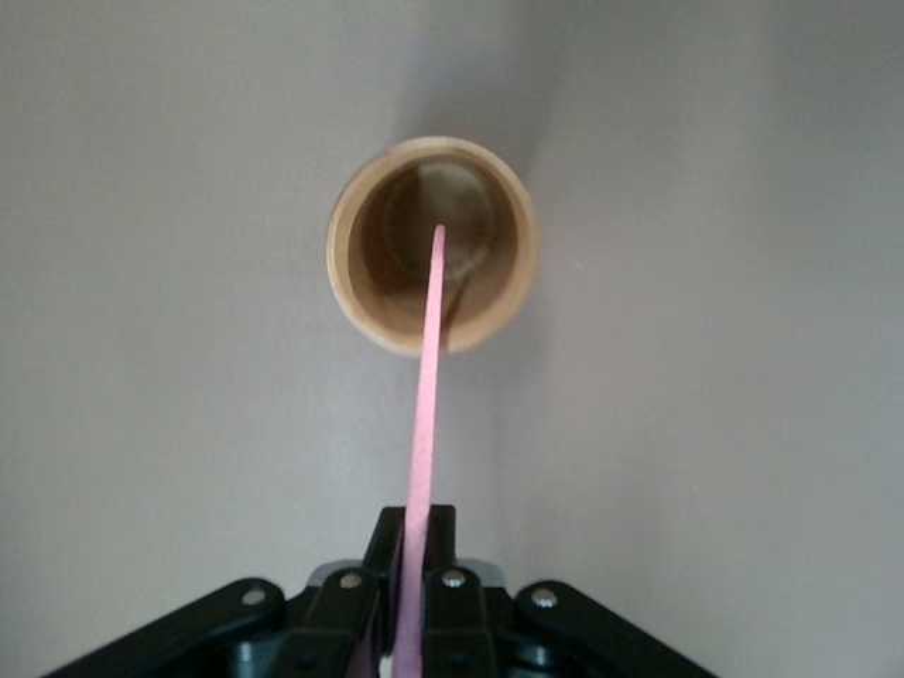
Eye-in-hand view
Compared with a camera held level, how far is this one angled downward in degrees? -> 73°.
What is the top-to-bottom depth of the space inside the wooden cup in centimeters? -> 11.7 cm.
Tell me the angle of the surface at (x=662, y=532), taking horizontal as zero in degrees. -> 0°.
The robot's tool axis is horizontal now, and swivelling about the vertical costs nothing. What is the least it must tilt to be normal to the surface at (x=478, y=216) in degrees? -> 84°.
